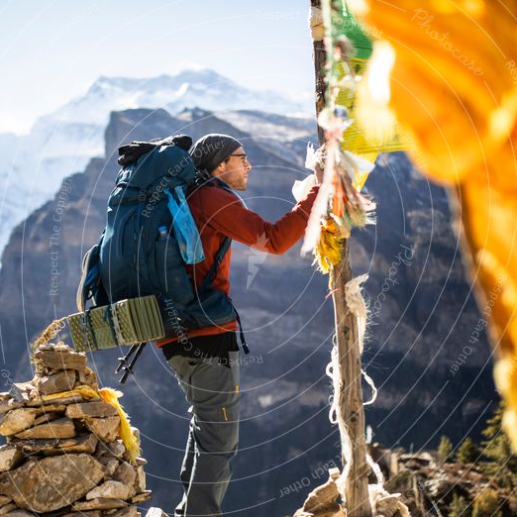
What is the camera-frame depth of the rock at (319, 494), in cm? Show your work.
Edge pixels: (302, 506), (339, 495)
True size across the view ≈ 28.2 cm
Apparent size = √((339 - 302)² + (506 - 495)²) = 39 px
Focal length ≈ 650 px
Distance from the camera = focal length · true size / apparent size = 650 · 28.2 / 39 = 470.0 cm
